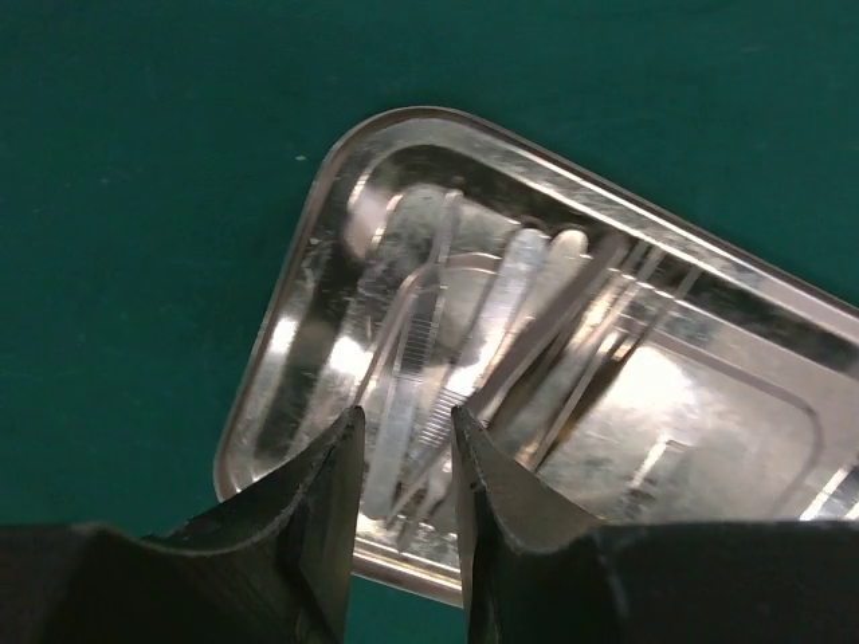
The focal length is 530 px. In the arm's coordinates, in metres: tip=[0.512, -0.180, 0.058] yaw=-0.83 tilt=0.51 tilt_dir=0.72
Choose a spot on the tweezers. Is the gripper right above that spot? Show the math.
Tweezers: pixel (392, 322)
Spot straight below the gripper: (412, 363)
Error right in the image ≈ -0.006 m
Error up in the image ≈ 0.015 m
Image right, in the arm's axes = (cos(yaw), sin(yaw)) = (cos(-0.83), sin(-0.83)) = (0.675, -0.738)
Image up, in the arm's axes = (-sin(yaw), cos(yaw)) = (0.738, 0.675)
Move = error right * image right + error up * image up = -0.006 * (0.675, -0.738) + 0.015 * (0.738, 0.675) = (0.007, 0.015) m
New position = tip + move = (0.512, -0.180) + (0.007, 0.015) = (0.519, -0.165) m
Distance to move = sqrt(0.007^2 + 0.015^2) = 0.017 m
Lined up (within 0.02 m)? 0.017 < 0.02, so yes
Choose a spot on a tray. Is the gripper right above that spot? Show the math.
Tray: pixel (725, 403)
Spot straight below the gripper: (412, 363)
Error right in the image ≈ 0.115 m
Error up in the image ≈ -0.017 m
Image right, in the arm's axes = (cos(yaw), sin(yaw)) = (cos(-0.83), sin(-0.83)) = (0.675, -0.738)
Image up, in the arm's axes = (-sin(yaw), cos(yaw)) = (0.738, 0.675)
Move = error right * image right + error up * image up = 0.115 * (0.675, -0.738) + (-0.017) * (0.738, 0.675) = (0.065, -0.096) m
New position = tip + move = (0.512, -0.180) + (0.065, -0.096) = (0.577, -0.276) m
Distance to move = sqrt(0.065^2 + (-0.096)^2) = 0.116 m
Lined up (within 0.02 m)? 0.116 >= 0.02, so no
